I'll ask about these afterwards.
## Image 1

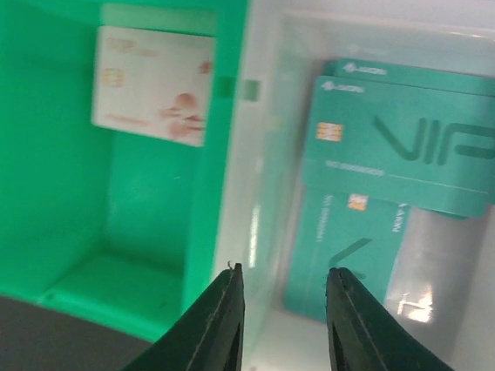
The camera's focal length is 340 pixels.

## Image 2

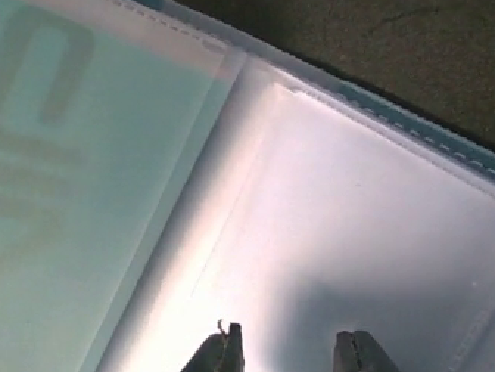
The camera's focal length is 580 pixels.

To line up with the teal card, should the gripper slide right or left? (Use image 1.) right
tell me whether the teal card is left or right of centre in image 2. left
